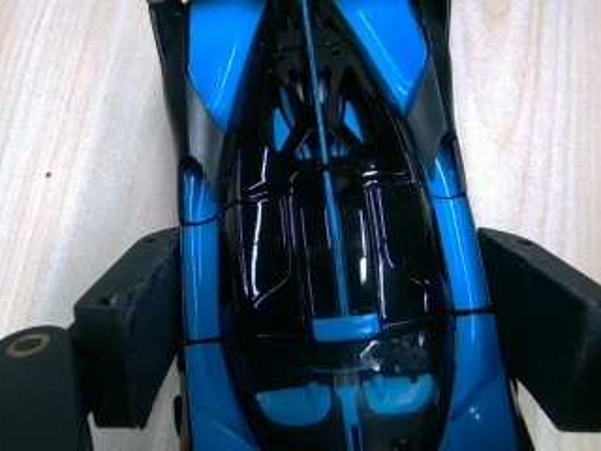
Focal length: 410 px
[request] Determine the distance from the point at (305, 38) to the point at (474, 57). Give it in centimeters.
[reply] 6.7 cm
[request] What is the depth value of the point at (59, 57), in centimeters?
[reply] 12.2 cm
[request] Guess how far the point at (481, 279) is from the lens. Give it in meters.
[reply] 0.075 m
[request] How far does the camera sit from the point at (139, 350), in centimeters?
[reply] 6.4 cm
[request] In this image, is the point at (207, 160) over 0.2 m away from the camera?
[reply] no
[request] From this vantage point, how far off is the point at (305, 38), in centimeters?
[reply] 8.2 cm
